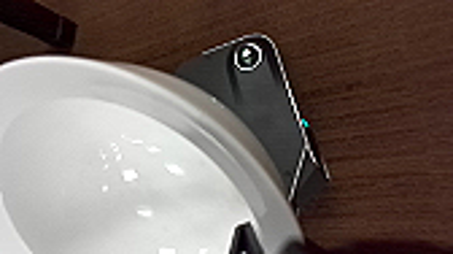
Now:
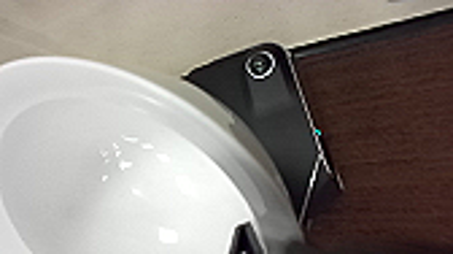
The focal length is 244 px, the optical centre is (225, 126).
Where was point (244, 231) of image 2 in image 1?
on the gripper
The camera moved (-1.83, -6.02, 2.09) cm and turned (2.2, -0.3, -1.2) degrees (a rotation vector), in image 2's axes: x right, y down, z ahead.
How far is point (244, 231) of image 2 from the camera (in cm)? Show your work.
In image 1: it moves with the camera, so can't triangulate
Depth ≈ 12.7 cm
